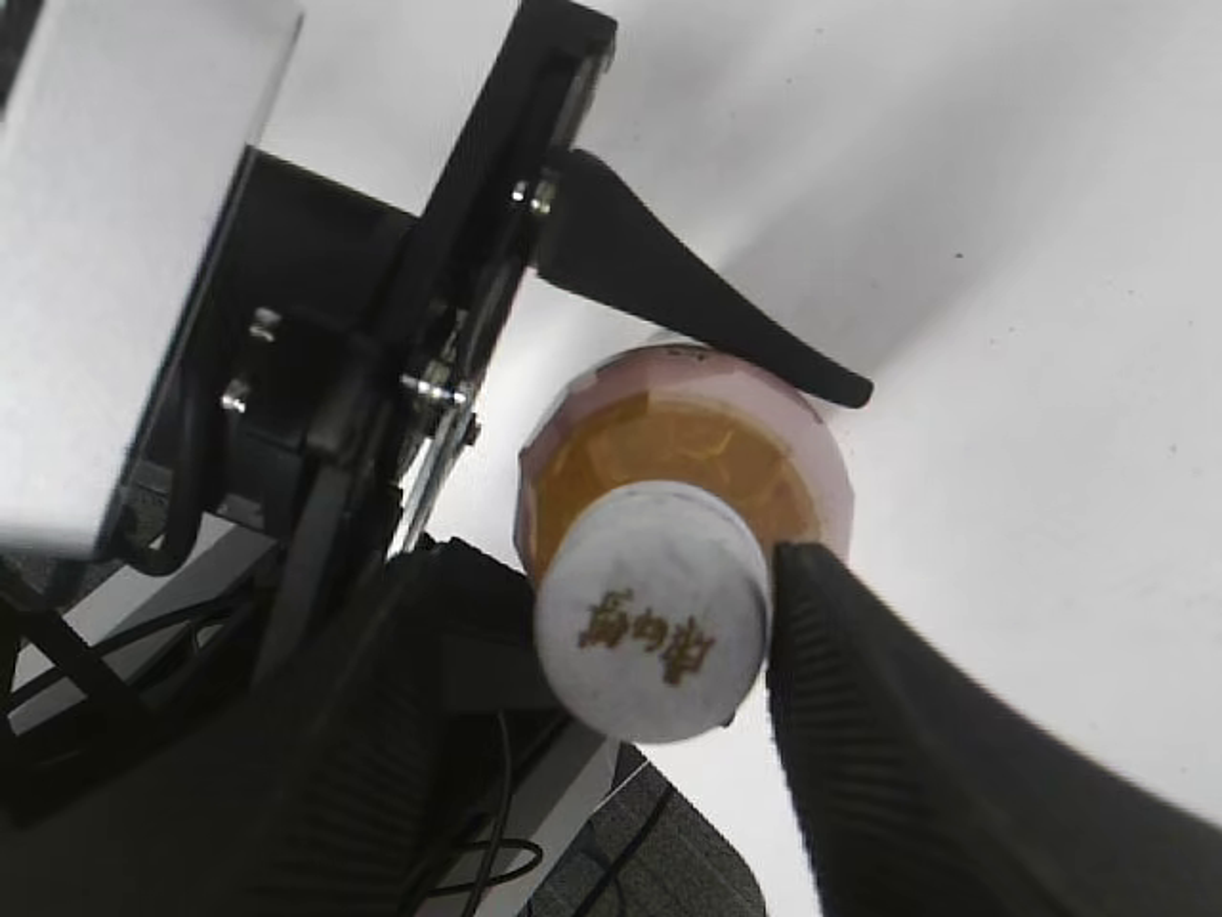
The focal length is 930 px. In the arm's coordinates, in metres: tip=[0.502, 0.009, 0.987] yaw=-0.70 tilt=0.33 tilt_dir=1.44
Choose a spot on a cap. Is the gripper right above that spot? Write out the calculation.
Cap: pixel (653, 608)
Spot straight below the gripper: (606, 619)
Gap right in the image ≈ 0.006 m
Gap up in the image ≈ 0.004 m
Image right, in the arm's axes = (cos(yaw), sin(yaw)) = (cos(-0.70), sin(-0.70)) = (0.765, -0.644)
Image up, in the arm's axes = (-sin(yaw), cos(yaw)) = (0.644, 0.765)
Move = gap right × image right + gap up × image up = 0.006 × (0.765, -0.644) + 0.004 × (0.644, 0.765) = (0.007, -0.001) m
Goal = tip + move = (0.502, 0.009) + (0.007, -0.001) = (0.509, 0.008) m
Distance to move = √(0.007² + (-0.001)²) = 0.007 m
Lined up (within 0.02 m)? 0.007 < 0.02, so yes
